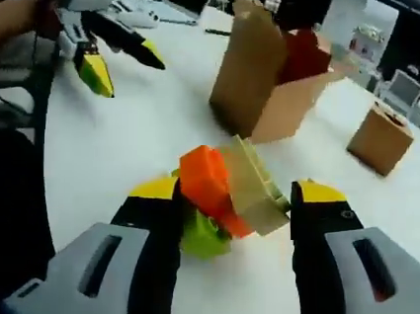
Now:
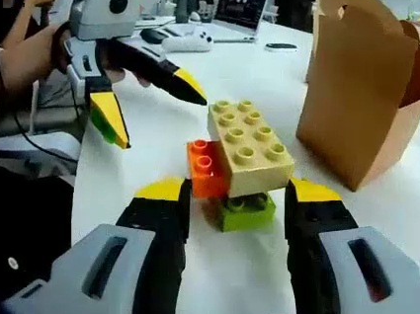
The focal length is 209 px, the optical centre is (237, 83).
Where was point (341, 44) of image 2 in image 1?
[245, 37]
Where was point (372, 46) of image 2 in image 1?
[263, 41]
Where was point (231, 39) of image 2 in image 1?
[176, 19]
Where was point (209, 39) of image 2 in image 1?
[155, 18]
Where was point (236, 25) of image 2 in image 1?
[183, 7]
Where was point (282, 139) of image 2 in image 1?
[198, 102]
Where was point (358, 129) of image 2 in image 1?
[248, 97]
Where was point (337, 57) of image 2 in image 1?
[241, 45]
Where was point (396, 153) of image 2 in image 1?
[287, 125]
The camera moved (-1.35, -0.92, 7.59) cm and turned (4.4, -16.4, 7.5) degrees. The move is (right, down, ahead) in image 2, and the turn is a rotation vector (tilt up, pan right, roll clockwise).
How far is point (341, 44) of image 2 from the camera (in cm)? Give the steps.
Same point in image 1: (245, 37)
Lens distortion: too large to triangulate
Depth by eye ≈ 15.0 cm
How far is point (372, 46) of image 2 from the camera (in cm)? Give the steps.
Same point in image 1: (263, 41)
Lens distortion: too large to triangulate
Depth by eye ≈ 12.3 cm
